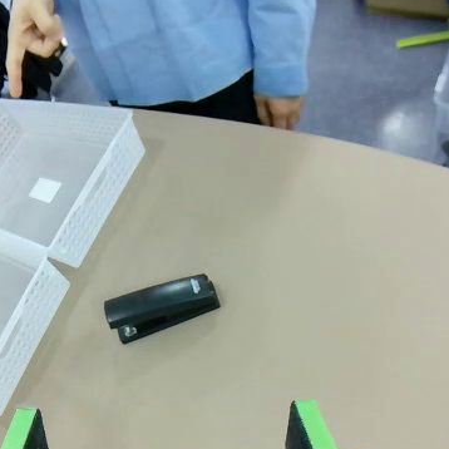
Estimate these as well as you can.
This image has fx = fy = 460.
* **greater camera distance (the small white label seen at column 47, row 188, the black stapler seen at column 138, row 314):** small white label
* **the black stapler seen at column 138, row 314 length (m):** 0.11
